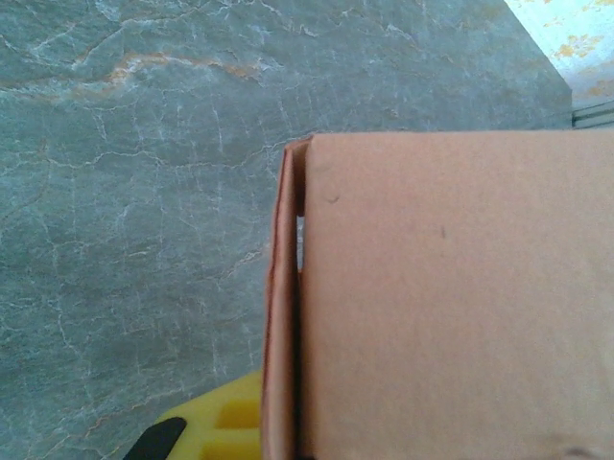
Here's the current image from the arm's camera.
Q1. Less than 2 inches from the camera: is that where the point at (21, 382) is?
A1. No

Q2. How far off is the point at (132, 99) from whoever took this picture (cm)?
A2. Its depth is about 17.2 centimetres.

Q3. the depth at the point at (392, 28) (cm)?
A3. I'd estimate 30.3 centimetres.

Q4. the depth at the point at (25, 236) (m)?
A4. Estimated at 0.144 metres.

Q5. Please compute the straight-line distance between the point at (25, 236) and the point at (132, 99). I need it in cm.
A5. They're about 7.4 centimetres apart.

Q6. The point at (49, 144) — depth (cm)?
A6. Its depth is about 15.0 centimetres.

